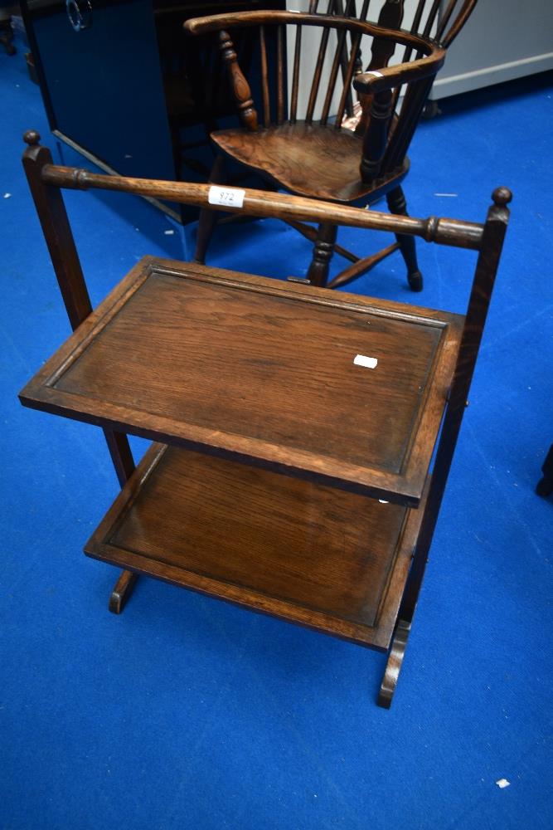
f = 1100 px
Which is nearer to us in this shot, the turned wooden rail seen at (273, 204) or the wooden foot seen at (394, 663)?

The turned wooden rail

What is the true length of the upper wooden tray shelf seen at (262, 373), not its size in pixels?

About 51 cm

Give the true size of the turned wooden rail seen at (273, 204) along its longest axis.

About 52 cm

